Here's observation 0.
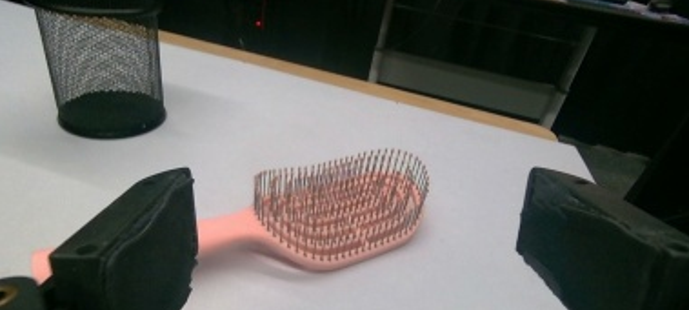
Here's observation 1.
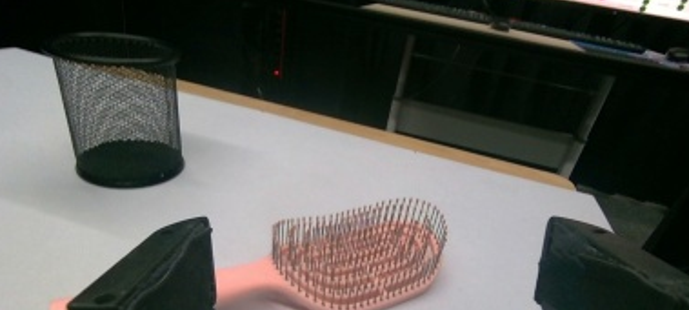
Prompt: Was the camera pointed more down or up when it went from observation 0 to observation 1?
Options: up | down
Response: up

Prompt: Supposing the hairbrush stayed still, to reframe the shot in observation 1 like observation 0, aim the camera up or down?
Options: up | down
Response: down

